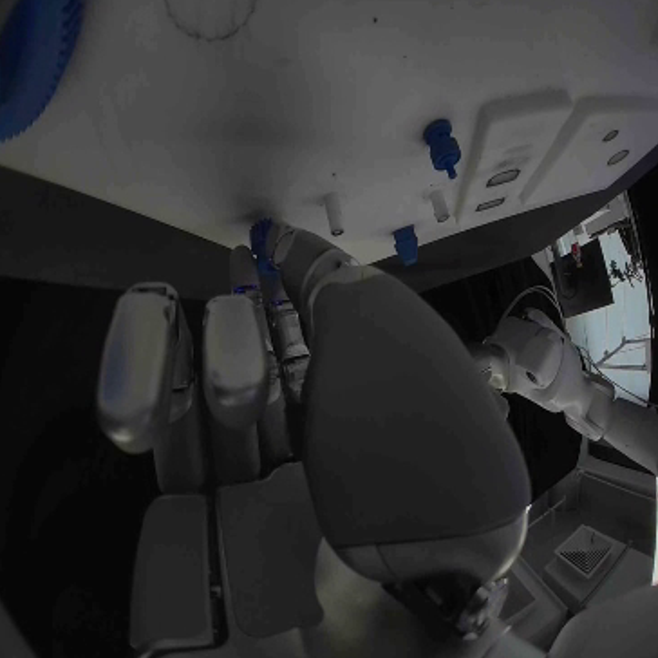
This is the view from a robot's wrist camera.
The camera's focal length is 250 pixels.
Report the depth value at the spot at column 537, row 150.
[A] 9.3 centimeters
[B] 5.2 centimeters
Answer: [A] 9.3 centimeters
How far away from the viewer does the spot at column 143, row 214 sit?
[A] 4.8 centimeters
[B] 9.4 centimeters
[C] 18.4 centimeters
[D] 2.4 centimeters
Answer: [B] 9.4 centimeters
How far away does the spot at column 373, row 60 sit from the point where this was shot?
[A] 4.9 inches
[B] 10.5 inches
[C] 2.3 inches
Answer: [C] 2.3 inches
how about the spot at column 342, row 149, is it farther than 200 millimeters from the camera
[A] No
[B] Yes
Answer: [A] No
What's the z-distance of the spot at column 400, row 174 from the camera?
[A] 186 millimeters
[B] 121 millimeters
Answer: [B] 121 millimeters
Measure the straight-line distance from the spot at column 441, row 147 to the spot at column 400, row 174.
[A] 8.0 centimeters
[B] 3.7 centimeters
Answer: [B] 3.7 centimeters
